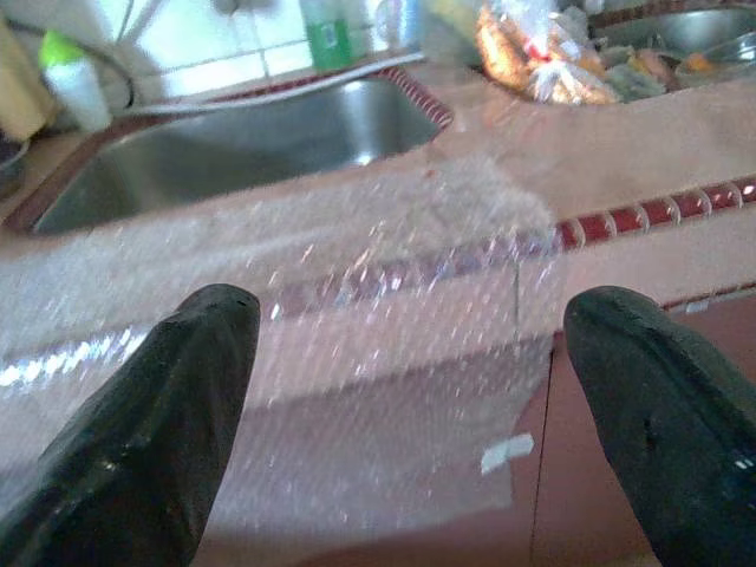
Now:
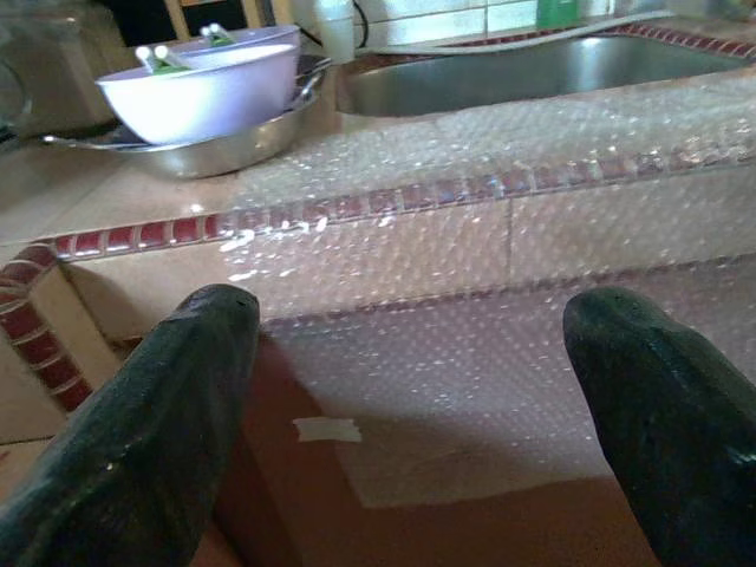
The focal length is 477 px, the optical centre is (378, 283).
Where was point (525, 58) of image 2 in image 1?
[294, 108]
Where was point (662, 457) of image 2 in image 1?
on the gripper
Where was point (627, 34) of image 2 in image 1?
[387, 79]
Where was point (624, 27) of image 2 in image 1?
[386, 71]
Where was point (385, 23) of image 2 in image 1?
[155, 76]
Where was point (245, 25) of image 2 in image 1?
out of view
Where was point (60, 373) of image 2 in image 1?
out of view
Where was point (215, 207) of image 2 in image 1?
out of view
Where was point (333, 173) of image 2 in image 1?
out of view
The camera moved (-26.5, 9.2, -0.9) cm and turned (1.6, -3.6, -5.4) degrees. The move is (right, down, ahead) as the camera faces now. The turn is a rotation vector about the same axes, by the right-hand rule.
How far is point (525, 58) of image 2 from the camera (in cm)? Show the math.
Same point in image 1: (294, 108)
Lens distortion: small
Without the rotation = (294, 108) rotated by (-1.6, 3.6, 5.4) degrees = (341, 119)
Shift in x = 341 - 525 = -184 px
Pixels from centre = 341 - 378 = -37 px
Depth = (focal length * move right - pixels from centre * move ahead) / shift = (477 * (-26.5) - (-37) * (-0.9)) / (-184) = (-12640.5 - 33.3) / (-184) = -12673.8 / (-184) = 68.9 cm
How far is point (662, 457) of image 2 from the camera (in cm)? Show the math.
Same point in image 1: it moves with the camera, so can't triangulate
Depth by eye: about 6.8 cm
